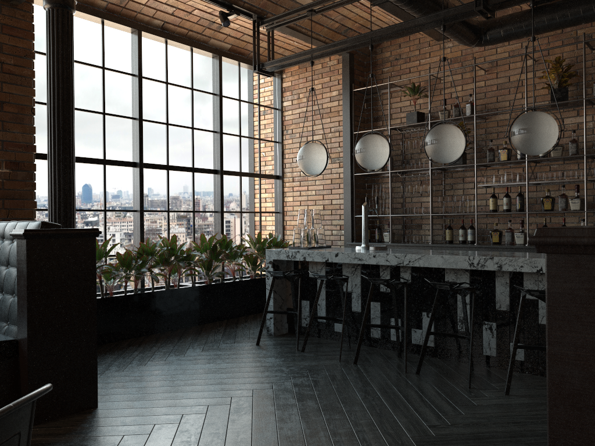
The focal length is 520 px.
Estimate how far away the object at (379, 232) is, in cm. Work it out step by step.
Endpoints: (378, 220), (378, 242)
Physical size ≈ 30.4 cm
Size in pixels = 242 - 220 = 22 px
Depth = focal length × physical size / size in pixels = 520 × 30.4 / 22 = 718.5 cm
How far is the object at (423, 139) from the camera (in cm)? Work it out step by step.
Endpoints: (424, 131), (421, 149)
Physical size ≈ 24.1 cm
Size in pixels = √((424 - 421)² + (149 - 131)²) = 18 px
Depth = focal length × physical size / size in pixels = 520 × 24.1 / 18 = 696.2 cm
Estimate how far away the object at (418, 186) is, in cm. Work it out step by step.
Endpoints: (418, 176), (417, 193)
Physical size ≈ 22.6 cm
Size in pixels = √((418 - 417)² + (193 - 176)²) = 17 px
Depth = focal length × physical size / size in pixels = 520 × 22.6 / 17 = 691.3 cm
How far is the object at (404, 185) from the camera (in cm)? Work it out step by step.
Endpoints: (403, 175), (403, 194)
Physical size ≈ 24.5 cm
Size in pixels = 194 - 175 = 19 px
Depth = focal length × physical size / size in pixels = 520 × 24.5 / 19 = 670.5 cm
